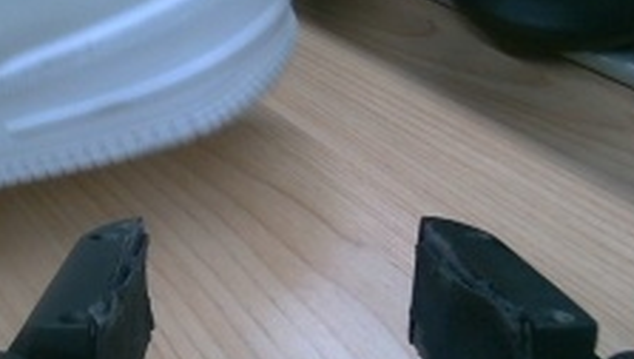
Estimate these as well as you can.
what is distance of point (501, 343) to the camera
8cm, roughly.
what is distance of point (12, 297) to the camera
21cm, roughly.
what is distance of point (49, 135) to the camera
17cm, roughly.
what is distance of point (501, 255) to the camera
9cm, roughly.
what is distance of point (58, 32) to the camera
16cm, roughly.
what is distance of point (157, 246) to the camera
22cm, roughly.
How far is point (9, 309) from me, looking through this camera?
Point (9, 309) sits about 21cm away.
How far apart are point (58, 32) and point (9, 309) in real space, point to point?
Roughly 11cm.
